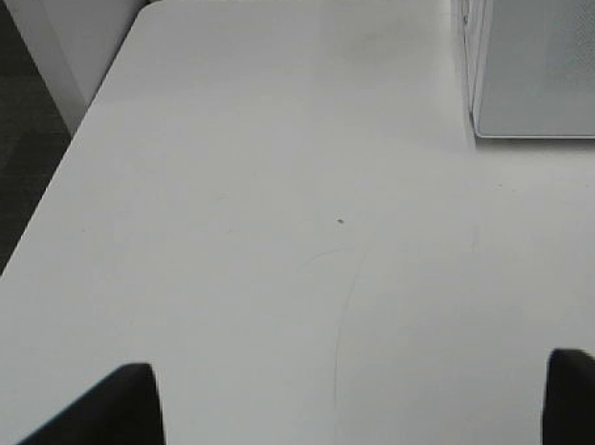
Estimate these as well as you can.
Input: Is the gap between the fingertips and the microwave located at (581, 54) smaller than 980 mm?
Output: Yes
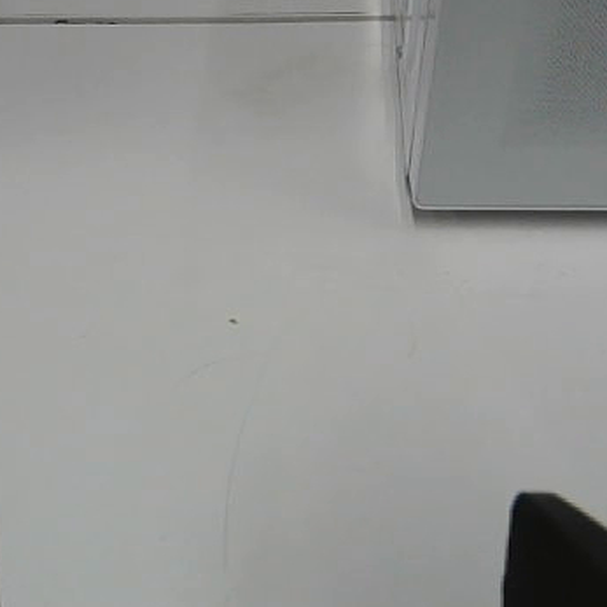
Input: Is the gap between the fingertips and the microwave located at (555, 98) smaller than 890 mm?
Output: Yes
